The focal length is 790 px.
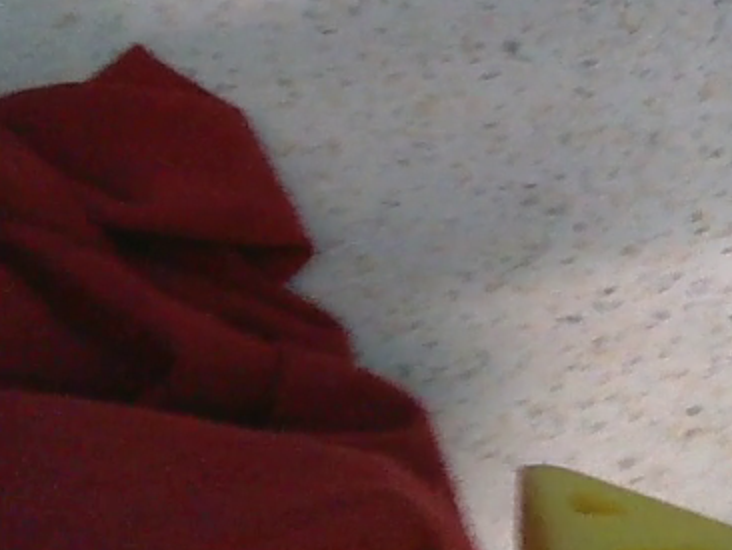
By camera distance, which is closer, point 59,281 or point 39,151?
point 59,281

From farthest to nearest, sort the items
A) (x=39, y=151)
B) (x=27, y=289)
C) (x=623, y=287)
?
(x=623, y=287)
(x=39, y=151)
(x=27, y=289)

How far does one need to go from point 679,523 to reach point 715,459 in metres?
0.13

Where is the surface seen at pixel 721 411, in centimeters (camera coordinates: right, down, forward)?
(8.7, 3.4, 18.7)

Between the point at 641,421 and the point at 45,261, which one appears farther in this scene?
the point at 641,421

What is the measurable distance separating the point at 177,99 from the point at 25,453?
97mm

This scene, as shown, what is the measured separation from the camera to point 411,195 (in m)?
0.19

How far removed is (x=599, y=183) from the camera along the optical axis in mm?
188

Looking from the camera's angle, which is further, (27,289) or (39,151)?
(39,151)

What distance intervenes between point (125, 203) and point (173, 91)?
0.04 metres

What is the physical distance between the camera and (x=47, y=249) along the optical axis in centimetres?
14.0

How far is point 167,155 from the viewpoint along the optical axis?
17.1cm

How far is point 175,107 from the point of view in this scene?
175mm

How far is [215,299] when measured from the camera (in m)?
0.17

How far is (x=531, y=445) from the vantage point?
7.47 inches

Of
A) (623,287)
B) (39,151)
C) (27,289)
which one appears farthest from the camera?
(623,287)

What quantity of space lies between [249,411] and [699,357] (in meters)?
0.11

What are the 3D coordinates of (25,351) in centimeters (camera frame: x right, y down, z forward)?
(-5.5, 1.2, 13.4)

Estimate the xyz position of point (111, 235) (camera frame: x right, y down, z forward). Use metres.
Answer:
(-0.050, -0.008, 0.158)

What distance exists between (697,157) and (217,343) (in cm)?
12.4

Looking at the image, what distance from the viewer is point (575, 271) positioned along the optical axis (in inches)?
7.42

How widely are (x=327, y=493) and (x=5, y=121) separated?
123 millimetres

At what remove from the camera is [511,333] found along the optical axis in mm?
190
